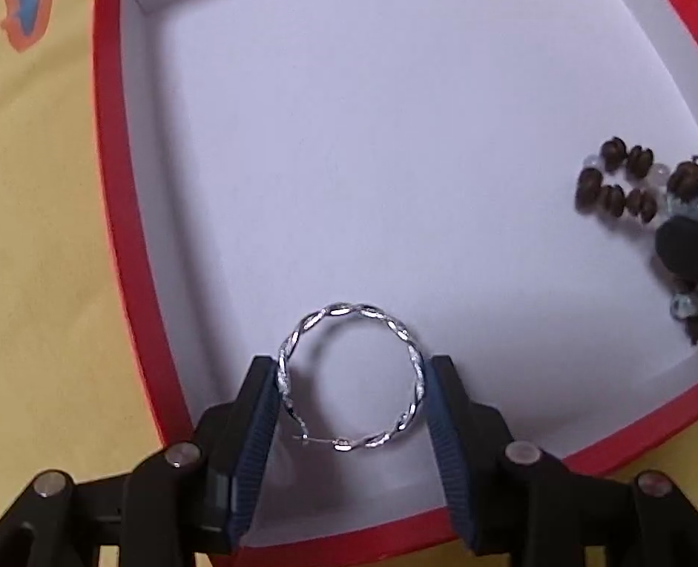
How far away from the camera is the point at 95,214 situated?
0.466 feet

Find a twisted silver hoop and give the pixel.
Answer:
(409,343)

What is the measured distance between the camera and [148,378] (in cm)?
9.8

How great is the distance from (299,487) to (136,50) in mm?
157

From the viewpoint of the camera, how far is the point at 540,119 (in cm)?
13.7

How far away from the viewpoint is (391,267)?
0.439ft

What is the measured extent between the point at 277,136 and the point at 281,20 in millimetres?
51

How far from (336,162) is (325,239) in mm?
25

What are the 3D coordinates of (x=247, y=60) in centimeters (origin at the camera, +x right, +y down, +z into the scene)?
(-3.7, -8.0, 14.8)

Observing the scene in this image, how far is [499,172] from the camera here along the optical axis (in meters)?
0.135

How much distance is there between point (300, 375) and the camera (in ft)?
0.428

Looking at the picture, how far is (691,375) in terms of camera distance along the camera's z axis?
11.2 centimetres

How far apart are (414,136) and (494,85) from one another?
0.035 meters

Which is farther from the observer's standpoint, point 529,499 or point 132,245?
point 132,245

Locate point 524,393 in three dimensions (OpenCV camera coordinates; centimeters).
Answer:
(5.1, 3.3, 12.4)

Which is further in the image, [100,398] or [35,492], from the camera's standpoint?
[100,398]

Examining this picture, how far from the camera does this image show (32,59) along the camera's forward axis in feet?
0.523

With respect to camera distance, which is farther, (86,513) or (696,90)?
(696,90)
